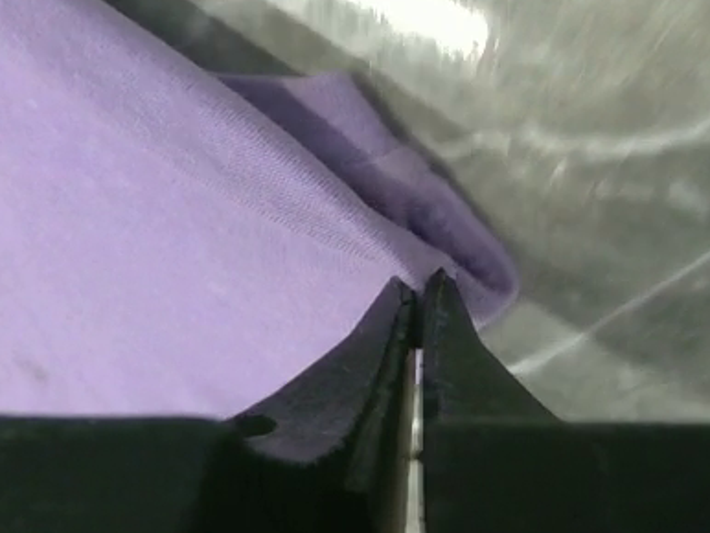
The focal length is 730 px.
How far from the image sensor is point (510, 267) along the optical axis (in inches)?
6.09

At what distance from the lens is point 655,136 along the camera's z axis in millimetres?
127

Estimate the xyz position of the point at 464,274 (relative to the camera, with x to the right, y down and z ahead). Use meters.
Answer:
(0.024, 0.002, 0.156)

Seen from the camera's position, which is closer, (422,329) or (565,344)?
(422,329)

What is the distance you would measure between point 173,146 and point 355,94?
43mm

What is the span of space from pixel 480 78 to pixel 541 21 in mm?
17

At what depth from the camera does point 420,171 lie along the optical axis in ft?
0.50

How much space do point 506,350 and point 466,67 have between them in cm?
6.6

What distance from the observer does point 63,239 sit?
0.20 meters

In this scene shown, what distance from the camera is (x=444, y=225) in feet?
0.51

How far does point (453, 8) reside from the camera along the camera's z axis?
0.13 m

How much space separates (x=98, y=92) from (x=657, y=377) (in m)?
0.14

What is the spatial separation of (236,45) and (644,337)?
0.358 ft

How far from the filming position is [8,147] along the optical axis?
7.44 inches

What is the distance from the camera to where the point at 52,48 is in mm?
163

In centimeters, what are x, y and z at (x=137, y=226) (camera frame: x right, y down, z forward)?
(-5.2, -1.0, 18.3)

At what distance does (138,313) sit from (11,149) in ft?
0.17

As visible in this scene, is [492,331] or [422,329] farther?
[492,331]

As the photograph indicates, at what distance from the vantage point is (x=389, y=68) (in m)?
0.15

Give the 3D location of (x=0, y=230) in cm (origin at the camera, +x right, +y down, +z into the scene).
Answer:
(-9.3, -1.0, 20.4)

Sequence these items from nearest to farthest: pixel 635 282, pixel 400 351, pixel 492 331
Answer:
pixel 400 351 < pixel 635 282 < pixel 492 331

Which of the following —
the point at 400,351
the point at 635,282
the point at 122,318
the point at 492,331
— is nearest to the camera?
the point at 400,351

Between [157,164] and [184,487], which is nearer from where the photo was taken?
[184,487]
